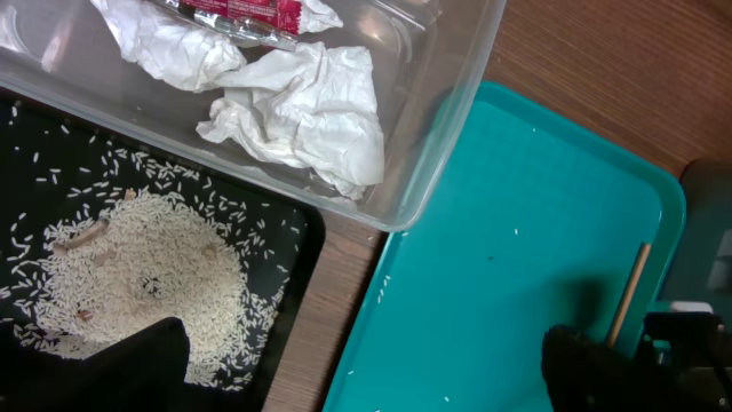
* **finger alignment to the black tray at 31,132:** left 23.9 centimeters, up 0.5 centimeters
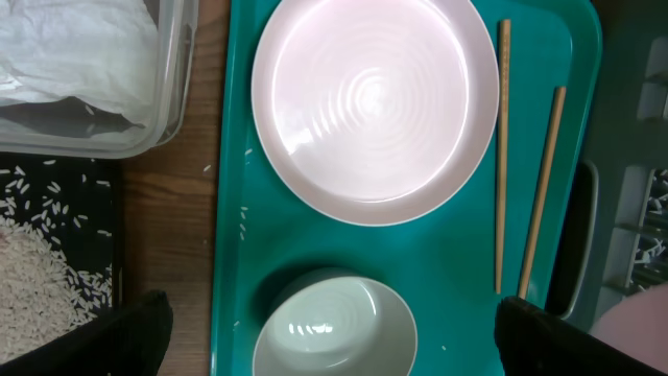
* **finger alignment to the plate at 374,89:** right 3.0 centimeters, up 2.7 centimeters
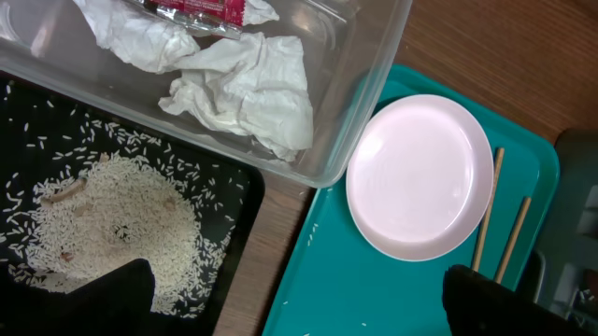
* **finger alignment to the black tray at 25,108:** left 23.8 centimeters, up 0.5 centimeters
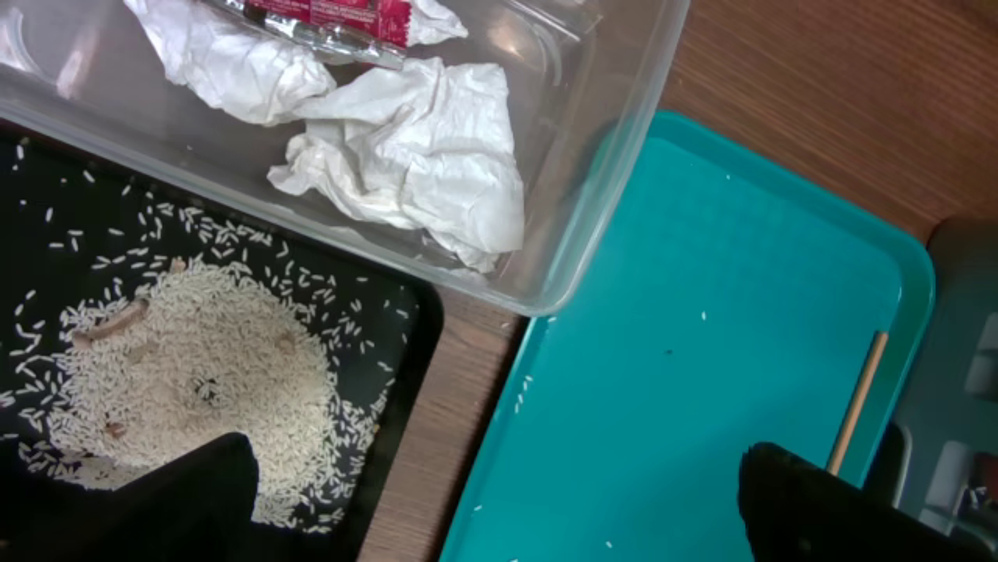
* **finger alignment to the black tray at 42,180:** left 23.9 centimeters, up 0.5 centimeters
